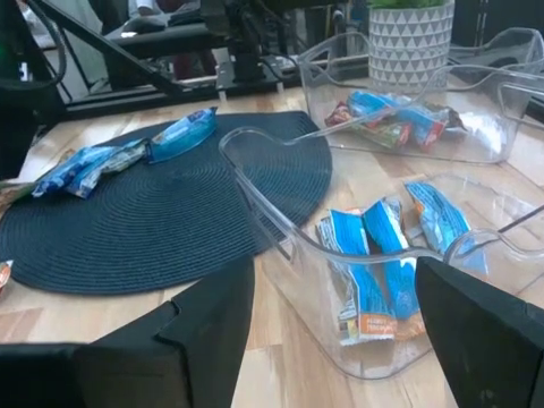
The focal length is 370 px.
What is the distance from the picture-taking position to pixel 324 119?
0.496 m

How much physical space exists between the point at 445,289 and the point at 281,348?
17.5 cm

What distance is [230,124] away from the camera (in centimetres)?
56.5

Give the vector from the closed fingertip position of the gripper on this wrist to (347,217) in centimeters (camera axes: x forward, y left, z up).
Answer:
(18.6, -4.2, 0.8)

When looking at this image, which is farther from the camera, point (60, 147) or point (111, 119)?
point (111, 119)

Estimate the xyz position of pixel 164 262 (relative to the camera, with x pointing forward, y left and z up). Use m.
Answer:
(0.326, 0.092, -0.051)

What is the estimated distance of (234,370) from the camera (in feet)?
0.281

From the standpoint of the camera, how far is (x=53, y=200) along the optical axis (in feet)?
1.466

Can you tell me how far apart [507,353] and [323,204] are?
29.9cm

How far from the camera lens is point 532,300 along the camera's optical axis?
0.234m

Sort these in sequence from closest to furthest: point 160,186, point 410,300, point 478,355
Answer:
point 478,355 < point 410,300 < point 160,186

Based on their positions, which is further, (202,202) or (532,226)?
(202,202)

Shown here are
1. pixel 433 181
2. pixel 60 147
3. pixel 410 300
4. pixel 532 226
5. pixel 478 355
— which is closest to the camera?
pixel 478 355

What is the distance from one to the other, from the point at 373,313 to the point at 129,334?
196mm

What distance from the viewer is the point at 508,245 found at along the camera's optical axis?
10.63 inches

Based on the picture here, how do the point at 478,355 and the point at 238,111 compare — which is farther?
the point at 238,111

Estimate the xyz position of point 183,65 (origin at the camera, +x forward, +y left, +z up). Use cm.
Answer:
(112.4, 26.4, 41.8)

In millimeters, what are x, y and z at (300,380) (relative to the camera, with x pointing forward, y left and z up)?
(219, -18, -106)

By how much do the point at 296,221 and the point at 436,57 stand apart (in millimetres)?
410

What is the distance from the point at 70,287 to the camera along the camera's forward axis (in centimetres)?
31.8

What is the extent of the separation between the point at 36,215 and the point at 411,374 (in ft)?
1.343

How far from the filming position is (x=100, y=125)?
0.661m

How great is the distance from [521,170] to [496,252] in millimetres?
140

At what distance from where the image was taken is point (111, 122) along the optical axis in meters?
0.665

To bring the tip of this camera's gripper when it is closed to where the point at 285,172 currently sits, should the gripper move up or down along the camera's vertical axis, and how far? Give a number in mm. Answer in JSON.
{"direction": "up", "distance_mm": 54}

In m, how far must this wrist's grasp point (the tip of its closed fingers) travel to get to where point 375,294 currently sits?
0.140

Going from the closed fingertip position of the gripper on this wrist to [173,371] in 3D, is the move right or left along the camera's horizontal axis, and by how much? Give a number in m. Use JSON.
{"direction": "left", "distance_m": 0.034}
